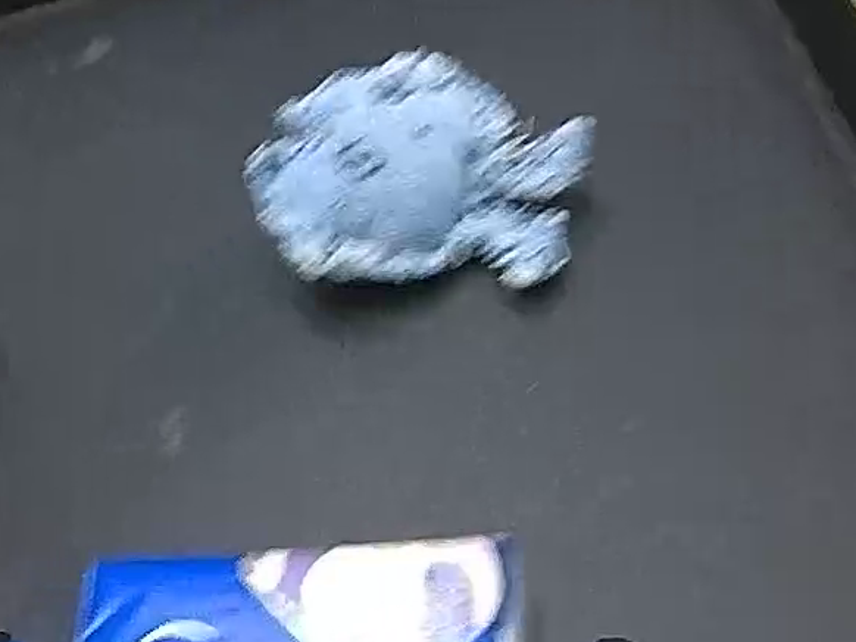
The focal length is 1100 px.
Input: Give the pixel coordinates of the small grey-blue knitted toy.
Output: 415,183
